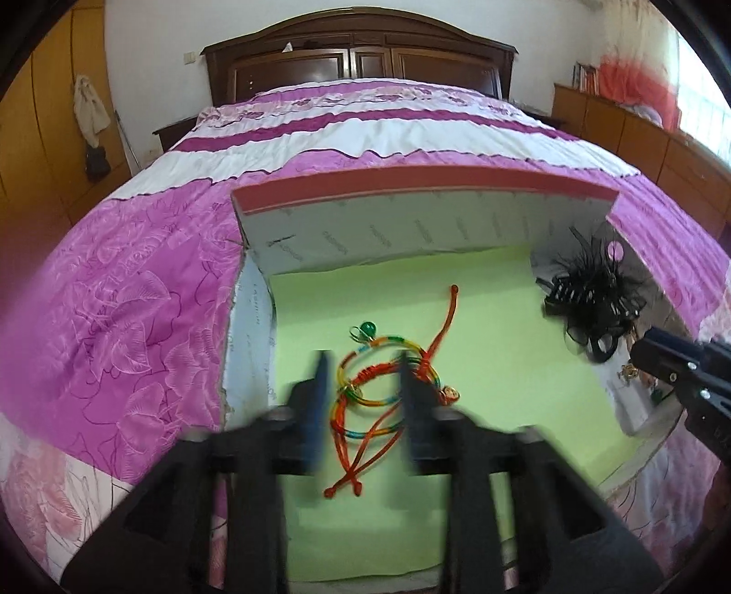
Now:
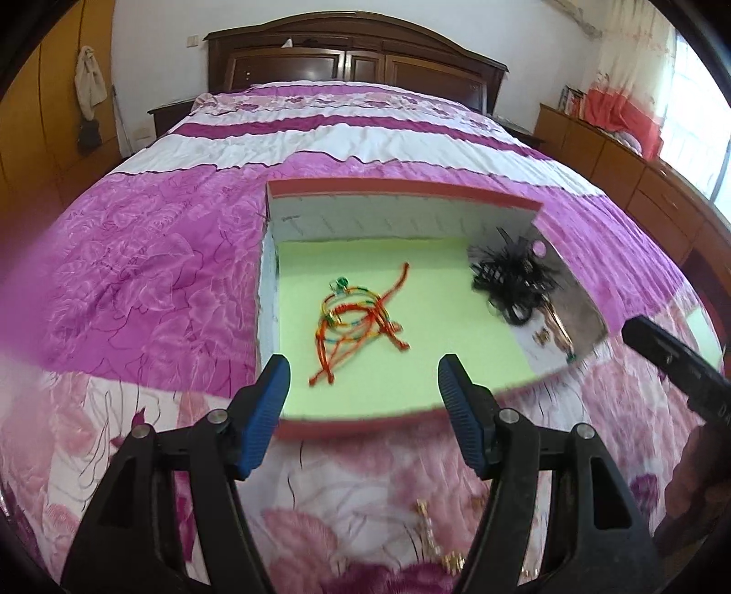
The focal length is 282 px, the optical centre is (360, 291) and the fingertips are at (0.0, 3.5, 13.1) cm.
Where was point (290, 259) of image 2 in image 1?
[290, 299]
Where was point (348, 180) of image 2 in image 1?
[359, 173]
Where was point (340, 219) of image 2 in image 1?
[354, 233]
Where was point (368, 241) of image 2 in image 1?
[400, 261]
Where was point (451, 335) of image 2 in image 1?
[526, 392]
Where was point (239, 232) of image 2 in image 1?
[226, 260]
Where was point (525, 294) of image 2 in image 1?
[612, 319]
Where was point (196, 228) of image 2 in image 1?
[173, 260]
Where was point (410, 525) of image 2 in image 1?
out of view
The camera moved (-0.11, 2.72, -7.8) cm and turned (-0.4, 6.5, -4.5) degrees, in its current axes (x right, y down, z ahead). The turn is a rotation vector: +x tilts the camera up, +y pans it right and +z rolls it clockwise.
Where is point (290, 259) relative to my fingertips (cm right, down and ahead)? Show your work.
Same point in image 1: (290, 299)
Lens distortion: small
With the camera's turn undone = (290, 299) rotated by (0.4, -6.5, 4.5) degrees = (255, 290)
Shift in x = 255 − 290 = -35 px
Pixels from centre = 255 − 360 = -105 px
Depth = (focal length × move right − pixels from centre × move ahead) ÷ shift = (282 × (-0.11) − (-105) × (-7.8)) ÷ (-35) = (-31.02 − 819) ÷ (-35) = -850.02 ÷ (-35) = 24.3 cm
Right of the camera ≈ -6.2 cm
Down from the camera ≈ -2.8 cm
From the fingertips = (right, down, depth) − fingertips = (-6.2, -2.8, 24.3) − (0.0, 3.5, 13.1) = (-6.2, -6.3, 11.2) cm
Between the fingers? no
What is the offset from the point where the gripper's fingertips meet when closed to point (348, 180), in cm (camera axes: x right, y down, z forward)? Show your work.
Same point in image 1: (359, 173)
Lens distortion: too large to triangulate
Depth by eye ≈ 20.2 cm
Right of the camera ≈ -0.9 cm
Down from the camera ≈ -8.5 cm
From the fingertips = (right, down, depth) − fingertips = (-0.9, -8.5, 20.2) − (0.0, 3.5, 13.1) = (-0.9, -12.0, 7.1) cm
Between the fingers? no
